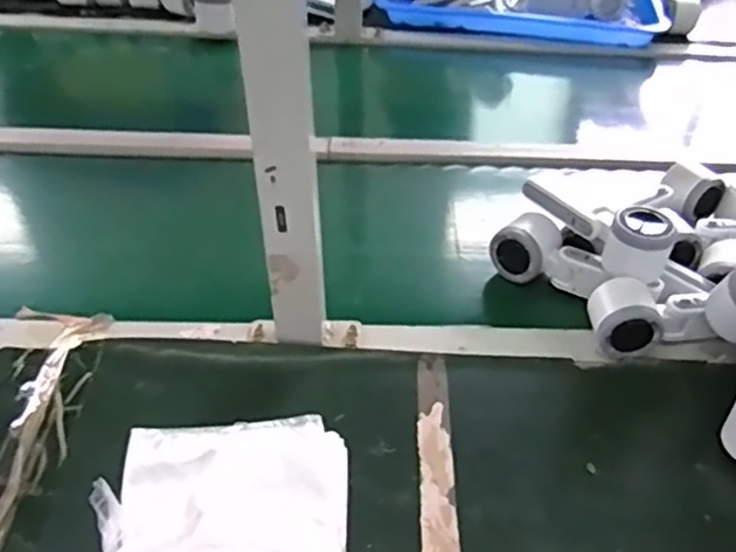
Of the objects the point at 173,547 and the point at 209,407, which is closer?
the point at 173,547

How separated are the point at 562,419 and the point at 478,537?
14.1 cm

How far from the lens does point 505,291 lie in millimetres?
738

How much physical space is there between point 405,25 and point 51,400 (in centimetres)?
85.0

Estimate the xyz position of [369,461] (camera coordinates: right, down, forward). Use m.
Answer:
(0.002, 0.146, 0.560)

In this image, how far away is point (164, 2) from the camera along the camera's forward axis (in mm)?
1204

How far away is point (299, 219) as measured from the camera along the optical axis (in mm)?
564

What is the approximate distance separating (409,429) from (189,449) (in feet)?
0.576

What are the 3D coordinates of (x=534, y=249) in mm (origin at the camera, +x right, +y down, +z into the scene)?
(165, -25, 710)

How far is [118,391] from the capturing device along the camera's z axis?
1.981 ft

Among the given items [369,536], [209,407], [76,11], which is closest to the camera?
[369,536]

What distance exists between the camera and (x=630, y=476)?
0.550 metres

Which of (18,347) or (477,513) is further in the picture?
(18,347)

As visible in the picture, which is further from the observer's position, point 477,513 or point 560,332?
point 560,332

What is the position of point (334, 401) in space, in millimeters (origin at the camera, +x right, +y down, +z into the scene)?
(-27, 105, 599)

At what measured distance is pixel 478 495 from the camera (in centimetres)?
53.2

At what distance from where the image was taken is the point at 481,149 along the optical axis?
0.931 meters

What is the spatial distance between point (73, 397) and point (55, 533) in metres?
0.125

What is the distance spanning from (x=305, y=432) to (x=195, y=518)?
101 mm

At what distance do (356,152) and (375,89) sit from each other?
0.747 metres

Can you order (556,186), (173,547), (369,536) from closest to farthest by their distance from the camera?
(173,547)
(369,536)
(556,186)

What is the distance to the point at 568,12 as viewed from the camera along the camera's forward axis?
48.92 inches

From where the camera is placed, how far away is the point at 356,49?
3.927ft
